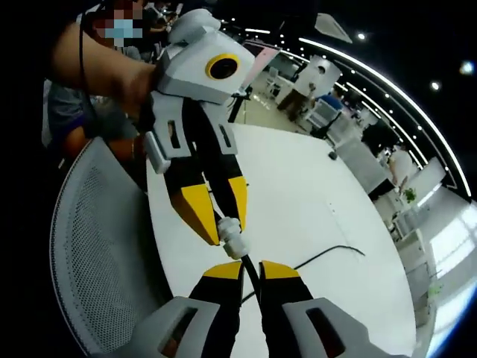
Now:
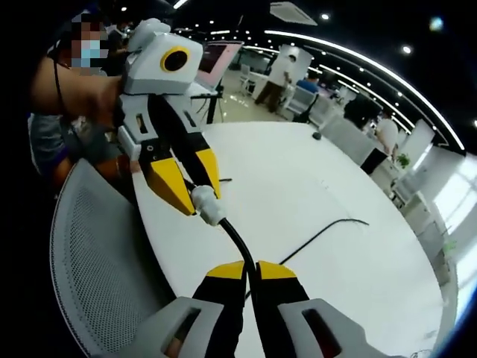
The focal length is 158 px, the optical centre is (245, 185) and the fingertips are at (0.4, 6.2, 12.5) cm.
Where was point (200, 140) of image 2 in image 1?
[234, 164]
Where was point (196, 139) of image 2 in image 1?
[229, 163]
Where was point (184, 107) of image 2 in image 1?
[220, 120]
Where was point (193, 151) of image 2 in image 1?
[226, 178]
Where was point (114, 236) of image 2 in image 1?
[119, 224]
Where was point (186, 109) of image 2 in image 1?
[222, 123]
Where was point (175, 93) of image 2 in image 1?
[213, 102]
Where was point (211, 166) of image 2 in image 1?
[242, 198]
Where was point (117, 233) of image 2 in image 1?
[122, 221]
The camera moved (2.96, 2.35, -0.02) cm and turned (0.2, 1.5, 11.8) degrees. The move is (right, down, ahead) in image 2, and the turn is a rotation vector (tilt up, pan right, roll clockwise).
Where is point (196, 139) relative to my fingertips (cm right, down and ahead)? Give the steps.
Match in image 1: (229, 163)
Lens distortion: too large to triangulate
Estimated depth ≈ 13.9 cm
Right of the camera ≈ -4.6 cm
Down from the camera ≈ -4.3 cm
Offset = (right, down, depth) - fingertips = (-4.6, -4.3, 13.9) - (0.4, 6.2, 12.5) = (-5.0, -10.5, 1.4) cm
If I closed now, would that point be between the fingertips? no
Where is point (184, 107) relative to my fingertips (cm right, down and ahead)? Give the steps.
Match in image 1: (220, 120)
Lens distortion: too large to triangulate
Estimated depth ≈ 14.6 cm
Right of the camera ≈ -6.6 cm
Down from the camera ≈ -8.4 cm
Offset = (right, down, depth) - fingertips = (-6.6, -8.4, 14.6) - (0.4, 6.2, 12.5) = (-7.0, -14.6, 2.1) cm
If I closed now, would that point be between the fingertips? no
